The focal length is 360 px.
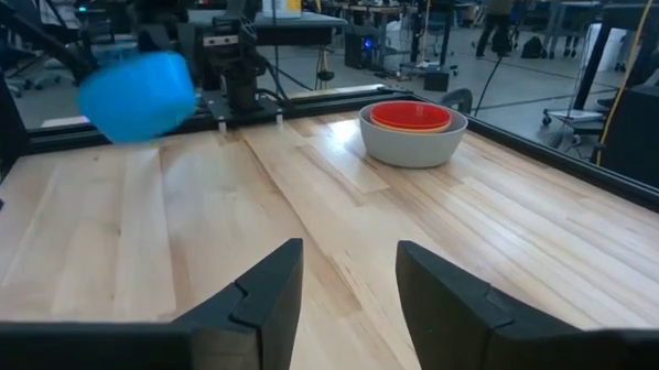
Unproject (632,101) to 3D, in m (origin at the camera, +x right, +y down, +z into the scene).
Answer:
(1.618, -0.445, 1.941)

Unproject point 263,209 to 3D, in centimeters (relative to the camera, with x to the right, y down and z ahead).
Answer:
(-7.7, 2.9, 42.0)

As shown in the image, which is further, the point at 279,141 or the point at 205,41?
the point at 279,141

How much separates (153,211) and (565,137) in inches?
133.63

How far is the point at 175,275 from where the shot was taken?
32.1 centimetres

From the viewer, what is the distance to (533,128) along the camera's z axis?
10.515 feet

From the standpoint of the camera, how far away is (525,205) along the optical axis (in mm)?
438

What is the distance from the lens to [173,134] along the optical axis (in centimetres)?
61.7

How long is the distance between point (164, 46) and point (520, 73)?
217.30 inches

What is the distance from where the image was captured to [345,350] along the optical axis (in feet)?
0.853

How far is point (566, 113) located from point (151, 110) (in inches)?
139.04

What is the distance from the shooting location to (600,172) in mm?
480

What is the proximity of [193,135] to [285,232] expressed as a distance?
333 millimetres

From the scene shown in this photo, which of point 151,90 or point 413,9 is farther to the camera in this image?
point 413,9

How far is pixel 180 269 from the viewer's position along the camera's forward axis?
328 millimetres

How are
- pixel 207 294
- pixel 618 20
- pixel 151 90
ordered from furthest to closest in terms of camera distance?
pixel 618 20
pixel 151 90
pixel 207 294

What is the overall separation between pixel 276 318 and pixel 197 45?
0.466m

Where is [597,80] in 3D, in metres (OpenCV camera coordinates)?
(2.748, -1.066, 3.713)

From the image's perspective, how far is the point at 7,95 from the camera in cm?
51.0

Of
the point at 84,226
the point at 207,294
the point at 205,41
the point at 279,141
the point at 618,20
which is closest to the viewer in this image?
the point at 207,294

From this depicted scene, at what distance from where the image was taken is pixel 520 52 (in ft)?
17.811

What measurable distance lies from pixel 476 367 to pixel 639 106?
8.163 feet

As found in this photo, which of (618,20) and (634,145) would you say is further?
(618,20)
